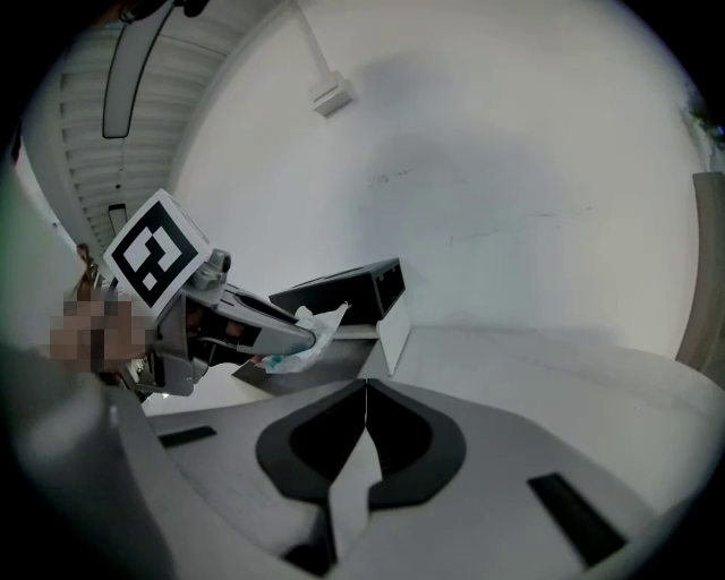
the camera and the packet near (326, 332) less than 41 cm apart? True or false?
True
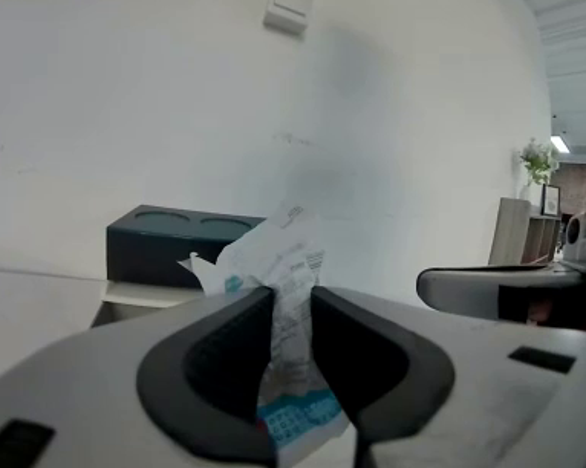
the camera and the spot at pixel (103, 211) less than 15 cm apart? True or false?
False
